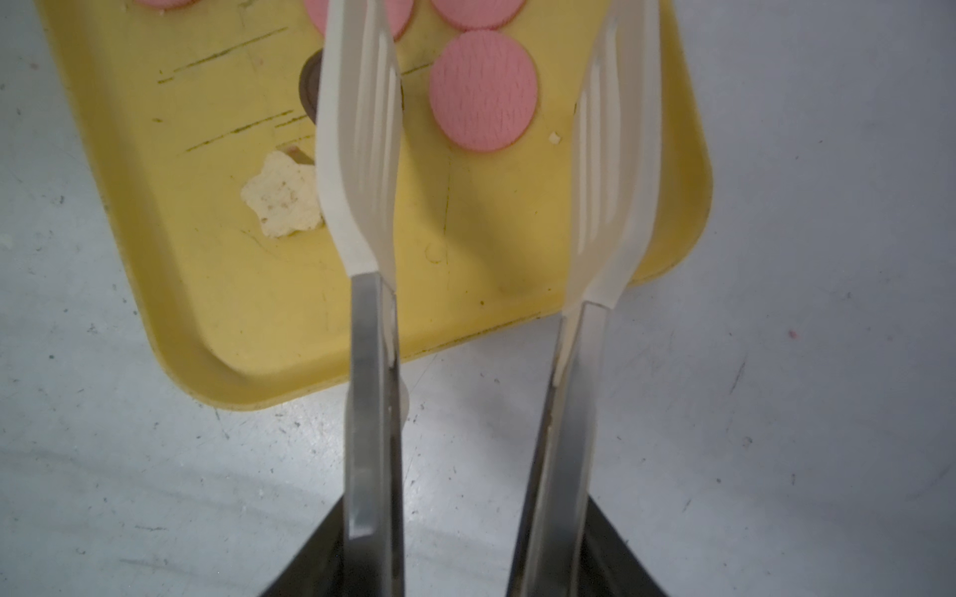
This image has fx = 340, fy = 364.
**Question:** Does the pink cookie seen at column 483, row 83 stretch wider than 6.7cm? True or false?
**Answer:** false

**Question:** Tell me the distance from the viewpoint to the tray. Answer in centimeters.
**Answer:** 12.8cm

